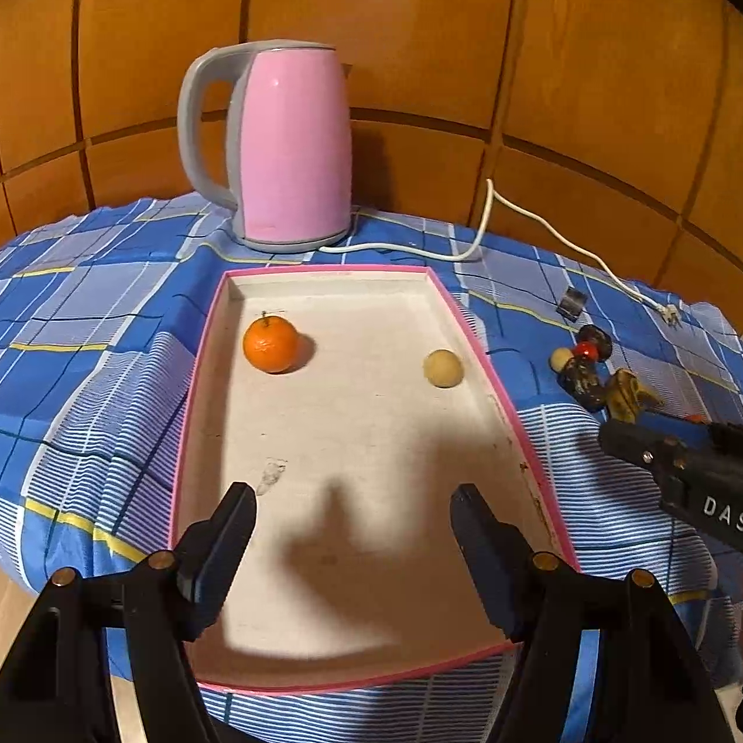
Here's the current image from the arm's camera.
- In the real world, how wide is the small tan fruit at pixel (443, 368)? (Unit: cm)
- Approx. 3.1 cm
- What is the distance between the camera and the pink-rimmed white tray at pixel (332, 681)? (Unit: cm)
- Approx. 11.0 cm
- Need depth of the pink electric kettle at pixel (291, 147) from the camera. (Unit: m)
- Approx. 0.295 m
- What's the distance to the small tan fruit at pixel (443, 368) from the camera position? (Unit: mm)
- Approx. 249 mm
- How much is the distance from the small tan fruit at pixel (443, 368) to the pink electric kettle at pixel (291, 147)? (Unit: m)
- Approx. 0.263 m
